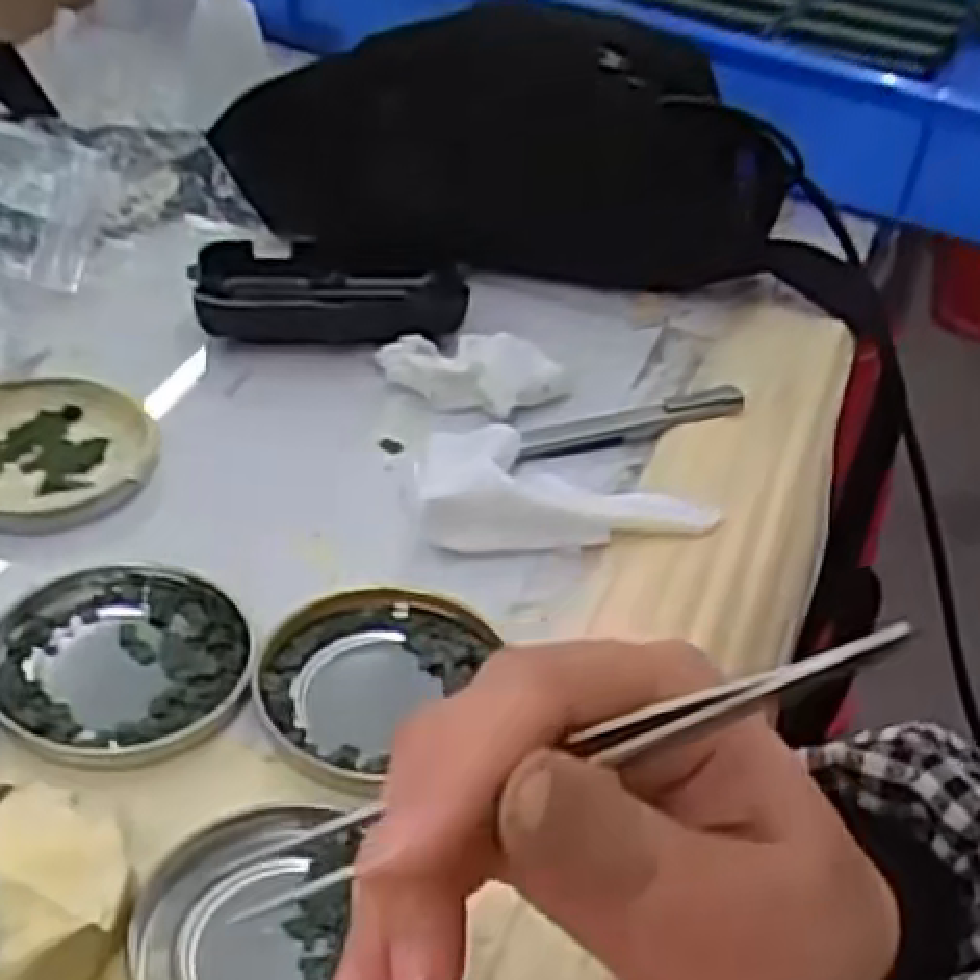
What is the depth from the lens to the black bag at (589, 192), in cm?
60.7
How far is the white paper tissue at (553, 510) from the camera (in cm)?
46.2
